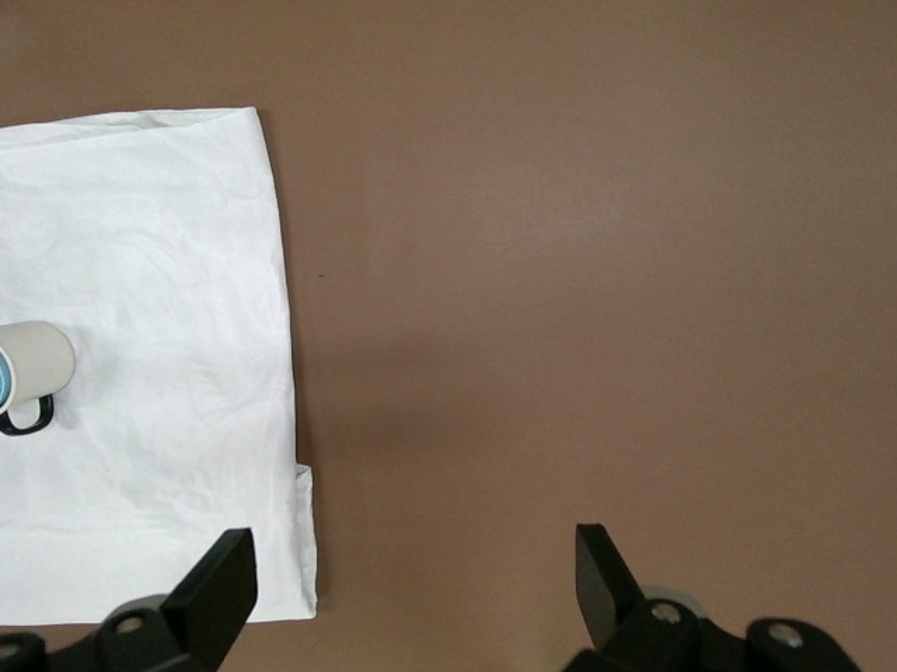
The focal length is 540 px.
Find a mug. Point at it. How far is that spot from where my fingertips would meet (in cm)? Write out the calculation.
Where the fingertips would meet: at (416, 535), depth: about 16.4 cm
Mug: at (35, 361), depth: about 58.0 cm
Forward = object depth - fingertip depth = 58.0 - 16.4 = 41.6 cm
Right of the fingertips: about -43.8 cm
Down from the fingertips: about -3.4 cm
Distance = sqrt(forward^2 + right^2 + down^2) = sqrt(41.6^2 + (-43.8)^2 + (-3.4)^2) = 60.5 cm
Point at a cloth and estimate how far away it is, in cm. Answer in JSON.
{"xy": [156, 280], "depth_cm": 62.3}
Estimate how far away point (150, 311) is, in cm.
62.7
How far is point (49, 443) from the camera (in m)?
0.65
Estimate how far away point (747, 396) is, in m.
0.61
